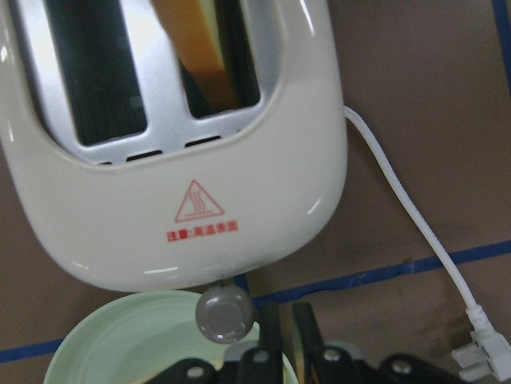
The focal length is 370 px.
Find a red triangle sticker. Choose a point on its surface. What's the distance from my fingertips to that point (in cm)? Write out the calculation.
Where the fingertips would meet: at (285, 328), depth ≈ 16.0 cm
Red triangle sticker: at (197, 206), depth ≈ 13.1 cm
Forward = object depth - fingertip depth = 13.1 - 16.0 = -2.9 cm
Right of the fingertips ≈ -3.3 cm
Down from the fingertips ≈ -5.4 cm
Total distance = √(forward² + right² + down²) = √((-2.9)² + (-3.3)² + (-5.4)²) = 7.0 cm
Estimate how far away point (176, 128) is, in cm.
13.5
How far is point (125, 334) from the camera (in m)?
0.29
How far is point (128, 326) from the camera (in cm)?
28.4
